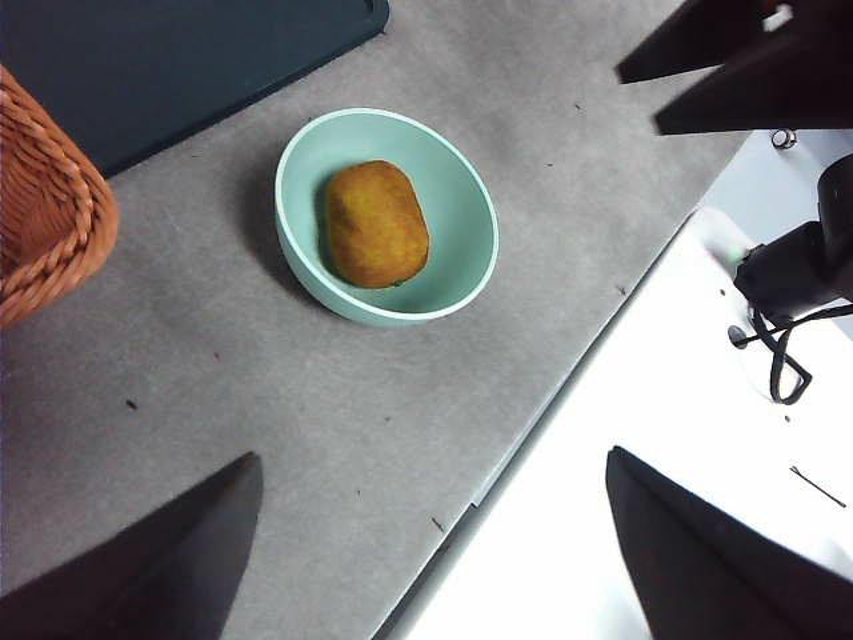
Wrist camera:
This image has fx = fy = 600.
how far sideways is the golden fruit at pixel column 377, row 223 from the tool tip left by 3 cm
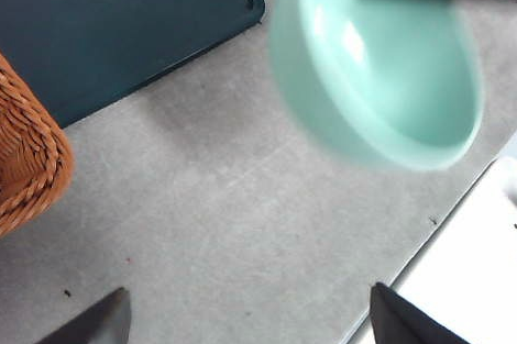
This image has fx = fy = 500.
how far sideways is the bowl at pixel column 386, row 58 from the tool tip right by 8 cm
